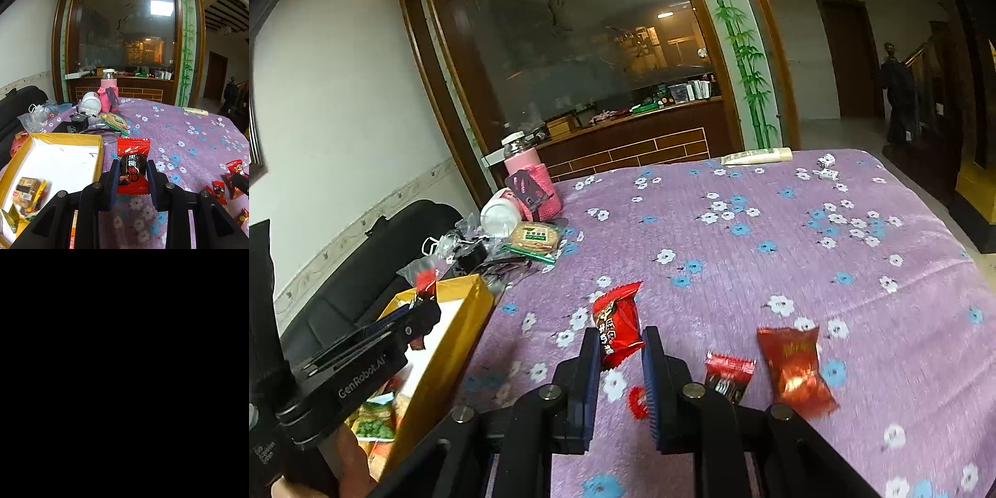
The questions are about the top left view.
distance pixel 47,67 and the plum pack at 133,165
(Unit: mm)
Straight line: 1895 mm.
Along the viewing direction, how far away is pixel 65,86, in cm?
That's 144.4 cm.
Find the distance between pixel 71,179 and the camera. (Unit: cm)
Pixel 71,179 sits about 21.0 cm away.
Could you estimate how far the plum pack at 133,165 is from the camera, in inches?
4.4 in.
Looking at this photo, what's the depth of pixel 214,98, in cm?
Roughly 367.6 cm from the viewpoint.
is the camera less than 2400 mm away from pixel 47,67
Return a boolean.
True
